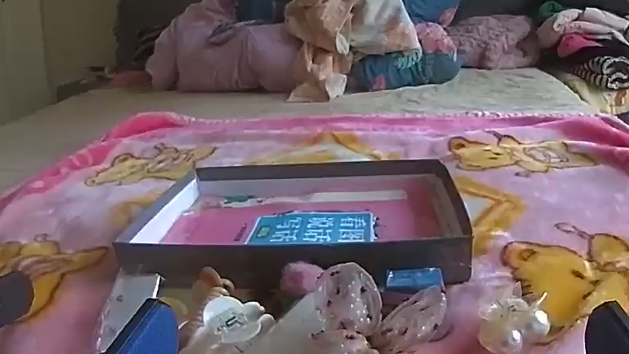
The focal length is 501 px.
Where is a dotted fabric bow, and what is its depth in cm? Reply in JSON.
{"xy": [380, 342], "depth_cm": 29.2}
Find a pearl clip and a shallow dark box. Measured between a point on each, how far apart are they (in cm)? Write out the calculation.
Pearl clip: at (513, 325), depth ≈ 29.6 cm
Shallow dark box: at (465, 219), depth ≈ 41.8 cm
Offset across the image ≈ 5.7 cm
Depth offset = 41.8 - 29.6 = 12.2 cm
Straight-line distance = sqrt(offset across the image^2 + depth offset^2) = sqrt(5.7^2 + 12.2^2) = 13.5 cm
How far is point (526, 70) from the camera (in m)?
1.690
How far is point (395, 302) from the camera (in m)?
0.331
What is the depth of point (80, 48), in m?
2.594
